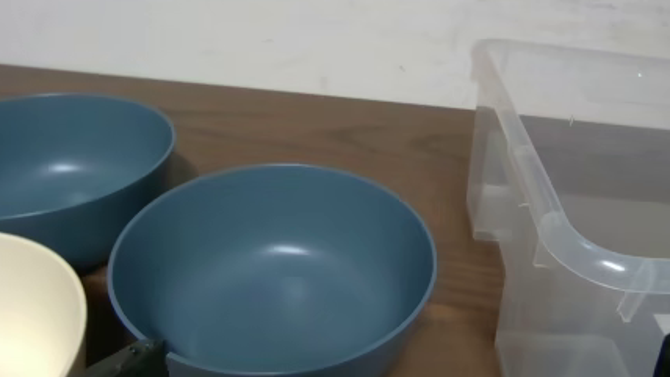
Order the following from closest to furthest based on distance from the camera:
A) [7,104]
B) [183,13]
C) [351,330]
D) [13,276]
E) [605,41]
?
[13,276] < [351,330] < [7,104] < [605,41] < [183,13]

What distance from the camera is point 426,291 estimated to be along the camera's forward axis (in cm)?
24.2

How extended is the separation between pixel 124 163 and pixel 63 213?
0.133m

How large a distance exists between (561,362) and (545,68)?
0.821ft

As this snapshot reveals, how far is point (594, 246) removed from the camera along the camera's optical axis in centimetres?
17.7

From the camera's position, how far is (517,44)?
0.379 metres

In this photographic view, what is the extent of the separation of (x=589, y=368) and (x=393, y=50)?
1.432ft

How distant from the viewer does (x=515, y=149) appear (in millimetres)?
243

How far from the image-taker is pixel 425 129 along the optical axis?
0.554 meters

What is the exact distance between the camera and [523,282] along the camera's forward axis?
0.783ft

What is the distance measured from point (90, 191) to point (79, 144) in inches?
1.58

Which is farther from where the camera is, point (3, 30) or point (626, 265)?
point (3, 30)

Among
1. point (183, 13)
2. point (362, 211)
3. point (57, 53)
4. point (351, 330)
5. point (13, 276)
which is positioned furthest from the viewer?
point (57, 53)

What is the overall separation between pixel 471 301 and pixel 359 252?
83mm

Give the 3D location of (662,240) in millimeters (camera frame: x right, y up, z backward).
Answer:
(271, -43, -387)

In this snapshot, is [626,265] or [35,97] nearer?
[626,265]

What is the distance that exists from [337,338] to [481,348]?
0.288 feet

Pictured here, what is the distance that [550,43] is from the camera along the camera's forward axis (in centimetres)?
54.3

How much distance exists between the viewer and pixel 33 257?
0.882 ft

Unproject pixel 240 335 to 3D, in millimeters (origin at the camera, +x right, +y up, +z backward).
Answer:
(-54, -86, -309)

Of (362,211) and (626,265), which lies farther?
(362,211)

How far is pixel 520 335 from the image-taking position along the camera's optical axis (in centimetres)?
25.6

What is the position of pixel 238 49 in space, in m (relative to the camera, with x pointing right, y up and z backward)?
(-0.107, 0.159, -0.597)
